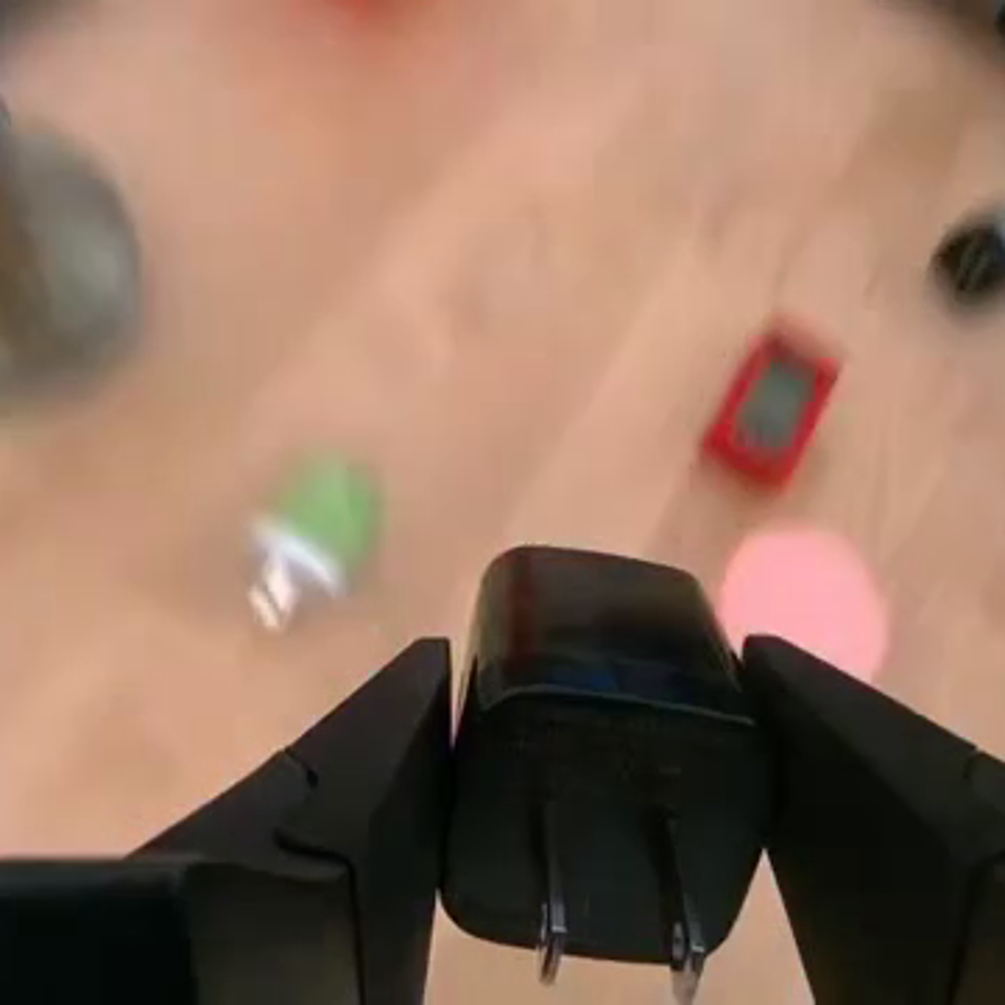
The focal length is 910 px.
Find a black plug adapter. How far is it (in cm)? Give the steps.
Position in the image: (604, 732)
Edge pixels: (453, 755), (770, 786)
Span in the image = √((770 - 453)² + (786 - 755)²) = 319 px
True span ≈ 3.1 cm
Distance from the camera = focal length × true span / span in the image = 910 × 3.1 / 319 = 8.8 cm
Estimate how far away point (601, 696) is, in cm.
8.7
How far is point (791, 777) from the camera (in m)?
0.09
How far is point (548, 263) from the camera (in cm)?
35.0
